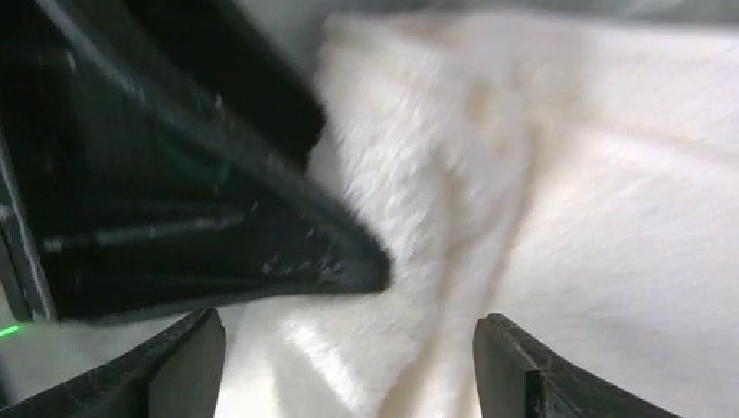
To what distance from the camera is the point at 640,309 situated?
0.152 m

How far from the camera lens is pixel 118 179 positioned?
0.134 meters

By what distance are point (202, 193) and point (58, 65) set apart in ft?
0.121

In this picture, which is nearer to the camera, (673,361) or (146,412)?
(146,412)

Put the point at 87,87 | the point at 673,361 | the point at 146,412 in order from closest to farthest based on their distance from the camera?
the point at 146,412, the point at 87,87, the point at 673,361

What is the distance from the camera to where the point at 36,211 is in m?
0.128

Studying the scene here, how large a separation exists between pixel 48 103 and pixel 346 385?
93mm

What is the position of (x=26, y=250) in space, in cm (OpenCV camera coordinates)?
(-7.1, 0.9, 12.8)

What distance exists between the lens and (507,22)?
6.76 inches

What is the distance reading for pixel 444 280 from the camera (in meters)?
0.162

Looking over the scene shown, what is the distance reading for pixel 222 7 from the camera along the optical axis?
0.164m

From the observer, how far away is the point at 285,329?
0.527 feet

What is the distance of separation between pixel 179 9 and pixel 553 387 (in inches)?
5.04

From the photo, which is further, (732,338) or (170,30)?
(170,30)

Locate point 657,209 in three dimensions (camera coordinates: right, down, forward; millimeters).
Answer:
(69, 0, 149)

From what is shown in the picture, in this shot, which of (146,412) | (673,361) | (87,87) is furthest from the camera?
(673,361)

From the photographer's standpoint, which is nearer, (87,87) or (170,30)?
(87,87)

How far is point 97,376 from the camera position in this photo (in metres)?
0.098

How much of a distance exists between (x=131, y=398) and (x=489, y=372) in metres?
0.069

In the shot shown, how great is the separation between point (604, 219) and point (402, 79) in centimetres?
6.1

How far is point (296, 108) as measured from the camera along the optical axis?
0.175 meters

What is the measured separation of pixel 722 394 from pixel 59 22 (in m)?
0.157

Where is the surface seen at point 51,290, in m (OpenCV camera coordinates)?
(-0.068, 0.018, 0.133)
